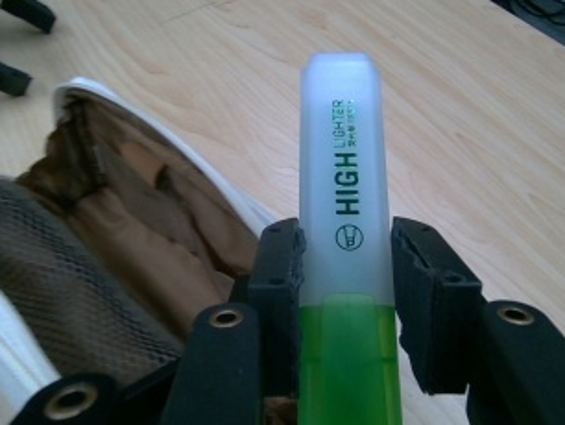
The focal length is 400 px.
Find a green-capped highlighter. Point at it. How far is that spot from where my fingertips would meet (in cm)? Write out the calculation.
Where the fingertips would meet: pixel (343, 244), depth ≈ 11.2 cm
Green-capped highlighter: pixel (351, 398), depth ≈ 7.3 cm
Forward = object depth − fingertip depth = 7.3 − 11.2 = -3.9 cm
Right of the fingertips ≈ -0.1 cm
Down from the fingertips ≈ 2.6 cm
Straight-line distance = √(forward² + right² + down²) = √((-3.9)² + (-0.1)² + 2.6²) = 4.7 cm
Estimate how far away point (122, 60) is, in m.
0.362
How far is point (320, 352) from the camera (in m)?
0.077
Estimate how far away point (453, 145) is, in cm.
32.7
